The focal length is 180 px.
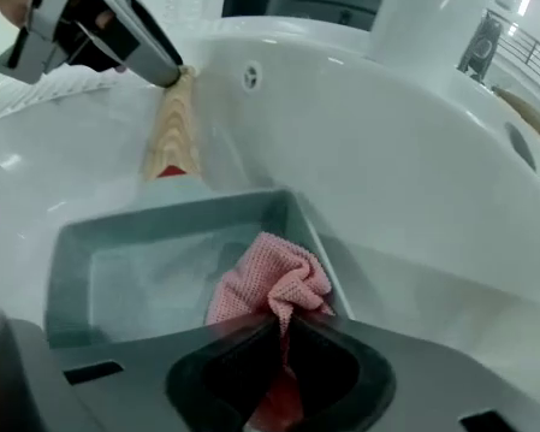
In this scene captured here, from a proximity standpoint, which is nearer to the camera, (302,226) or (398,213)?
(398,213)

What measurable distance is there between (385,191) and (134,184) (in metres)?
0.22

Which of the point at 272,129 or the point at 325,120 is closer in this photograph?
the point at 325,120

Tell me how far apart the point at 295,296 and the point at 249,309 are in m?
0.03

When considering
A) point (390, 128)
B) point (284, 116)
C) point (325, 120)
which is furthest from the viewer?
point (284, 116)

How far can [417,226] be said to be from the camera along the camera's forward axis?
0.07 metres

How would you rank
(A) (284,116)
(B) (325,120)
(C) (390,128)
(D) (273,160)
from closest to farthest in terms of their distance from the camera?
(C) (390,128) < (B) (325,120) < (A) (284,116) < (D) (273,160)

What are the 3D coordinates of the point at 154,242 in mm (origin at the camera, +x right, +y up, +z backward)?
(-84, -19, -121)

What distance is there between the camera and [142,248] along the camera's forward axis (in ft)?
0.39

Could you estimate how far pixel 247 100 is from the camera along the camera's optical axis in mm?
136

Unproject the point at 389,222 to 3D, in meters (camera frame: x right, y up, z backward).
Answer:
(0.062, -0.003, -0.084)

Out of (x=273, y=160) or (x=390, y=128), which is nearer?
(x=390, y=128)

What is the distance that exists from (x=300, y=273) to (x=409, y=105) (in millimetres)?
103

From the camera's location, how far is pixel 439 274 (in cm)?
6.8

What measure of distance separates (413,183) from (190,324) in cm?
14.5

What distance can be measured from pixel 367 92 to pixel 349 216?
0.223 ft

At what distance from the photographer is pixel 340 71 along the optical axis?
0.08 meters

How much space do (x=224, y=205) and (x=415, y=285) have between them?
0.13 metres

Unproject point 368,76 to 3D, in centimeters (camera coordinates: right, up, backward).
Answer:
(4.6, 6.8, -6.7)

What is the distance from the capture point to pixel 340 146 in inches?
3.60

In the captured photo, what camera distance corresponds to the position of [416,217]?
72mm

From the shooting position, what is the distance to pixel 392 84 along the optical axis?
0.06 meters

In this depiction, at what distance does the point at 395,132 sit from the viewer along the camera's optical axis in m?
0.07
